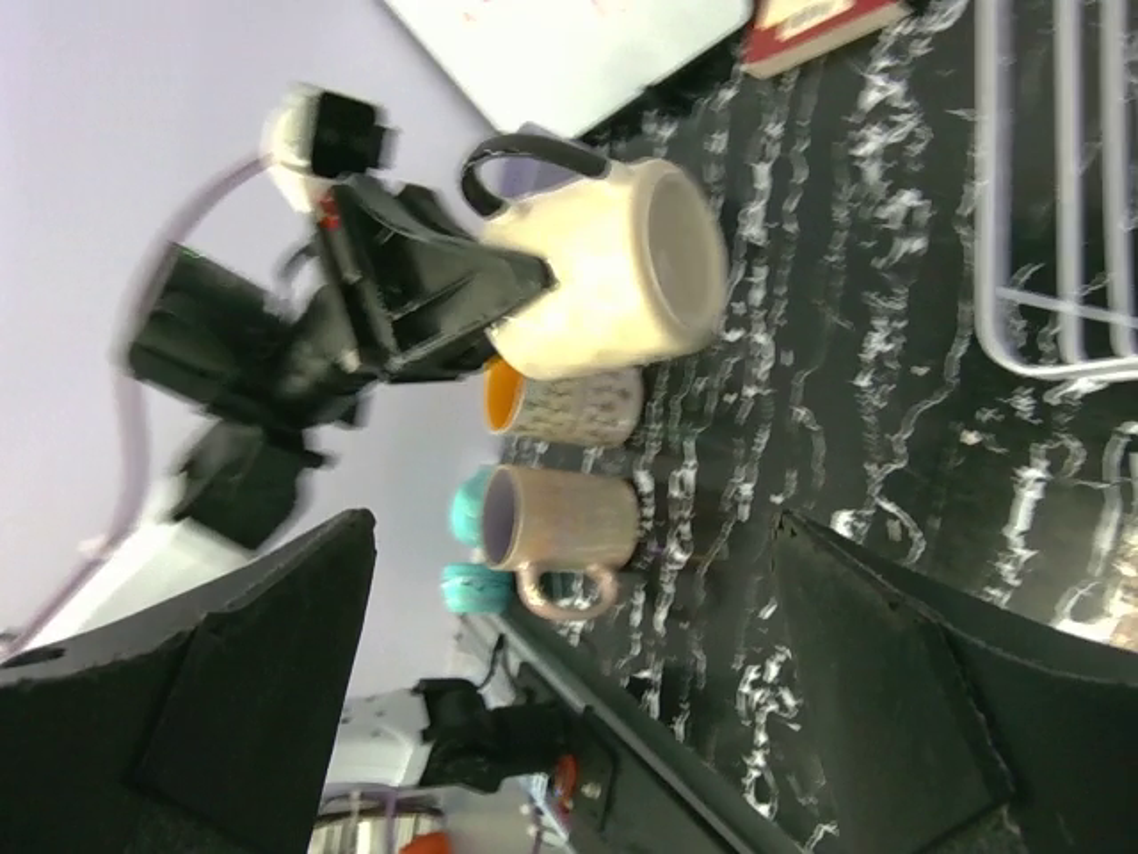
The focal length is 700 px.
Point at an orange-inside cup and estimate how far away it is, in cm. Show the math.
Position in the image: (569, 406)
Opposite edges: (484, 398), (640, 410)
Size in the image = √((640 − 484)² + (410 − 398)²) = 156 px
Physical size ≈ 13.9 cm
Depth = focal length × physical size / size in the image = 700 × 13.9 / 156 = 62.4 cm
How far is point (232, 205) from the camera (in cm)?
74.1
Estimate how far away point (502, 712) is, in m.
0.636
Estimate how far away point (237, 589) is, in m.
0.097
